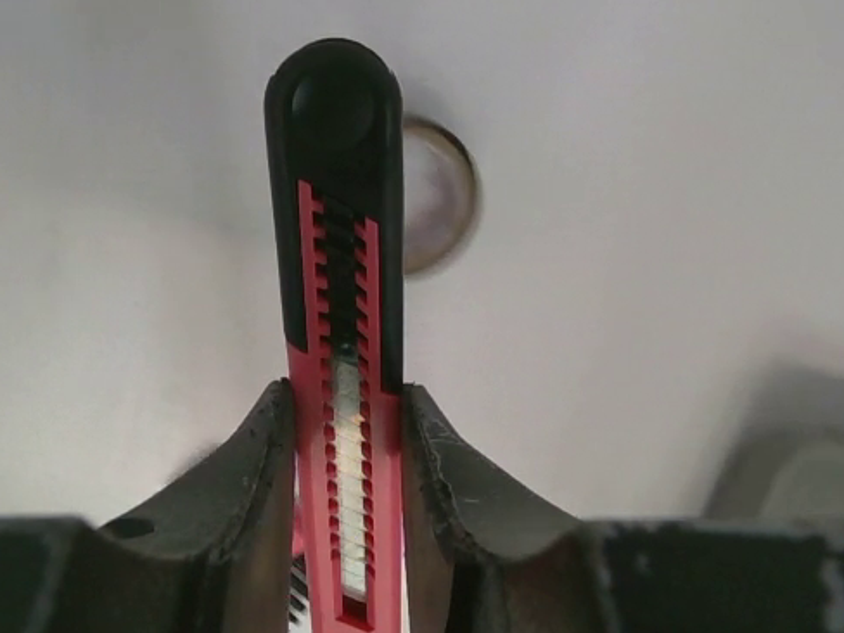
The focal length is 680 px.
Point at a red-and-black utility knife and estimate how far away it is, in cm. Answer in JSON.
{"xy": [332, 94], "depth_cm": 11.5}
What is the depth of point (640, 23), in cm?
18.2
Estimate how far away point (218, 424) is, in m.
0.20
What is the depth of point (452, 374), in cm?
20.4
